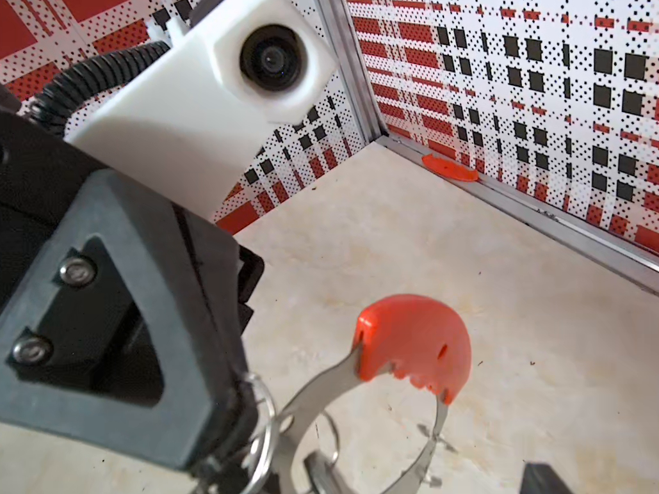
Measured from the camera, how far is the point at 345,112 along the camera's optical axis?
0.791 meters

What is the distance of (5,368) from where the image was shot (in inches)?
4.74

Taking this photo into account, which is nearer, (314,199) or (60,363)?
(60,363)

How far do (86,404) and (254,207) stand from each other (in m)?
0.689

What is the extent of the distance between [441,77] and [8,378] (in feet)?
1.919

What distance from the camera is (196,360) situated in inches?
3.70

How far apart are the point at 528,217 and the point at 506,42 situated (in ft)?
0.638

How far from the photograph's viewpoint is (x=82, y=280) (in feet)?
0.403

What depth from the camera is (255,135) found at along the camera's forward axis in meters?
0.152

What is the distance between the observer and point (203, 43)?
0.137 m

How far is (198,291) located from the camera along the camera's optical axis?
0.112 meters

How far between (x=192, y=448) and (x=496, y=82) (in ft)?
1.736

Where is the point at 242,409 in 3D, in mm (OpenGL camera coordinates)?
(-17, -31, -91)

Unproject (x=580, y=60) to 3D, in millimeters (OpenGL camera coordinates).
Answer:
(245, 170, -389)

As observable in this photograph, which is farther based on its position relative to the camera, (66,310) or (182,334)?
(66,310)

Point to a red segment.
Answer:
[412,346]

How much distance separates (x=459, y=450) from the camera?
0.349 meters

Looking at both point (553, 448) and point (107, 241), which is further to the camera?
point (553, 448)
